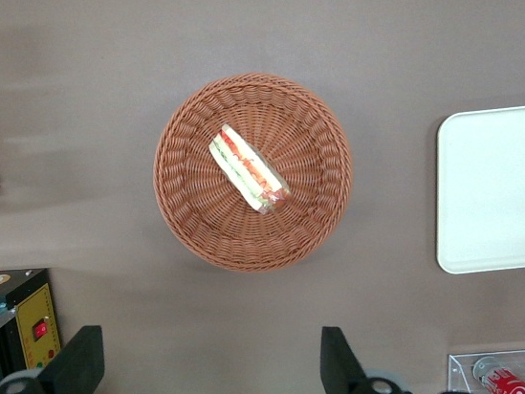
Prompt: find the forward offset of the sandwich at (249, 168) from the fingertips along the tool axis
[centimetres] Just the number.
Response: 35.3

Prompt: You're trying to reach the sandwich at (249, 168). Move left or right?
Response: right

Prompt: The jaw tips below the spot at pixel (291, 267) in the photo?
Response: yep

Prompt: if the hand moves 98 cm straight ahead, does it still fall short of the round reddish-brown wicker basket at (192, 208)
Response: nope

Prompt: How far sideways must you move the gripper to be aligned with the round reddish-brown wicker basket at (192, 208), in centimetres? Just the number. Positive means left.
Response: 6.6

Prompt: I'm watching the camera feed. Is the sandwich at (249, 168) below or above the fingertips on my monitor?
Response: above

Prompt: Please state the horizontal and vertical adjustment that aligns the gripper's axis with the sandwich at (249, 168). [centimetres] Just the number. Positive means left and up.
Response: (-2.3, 5.5)

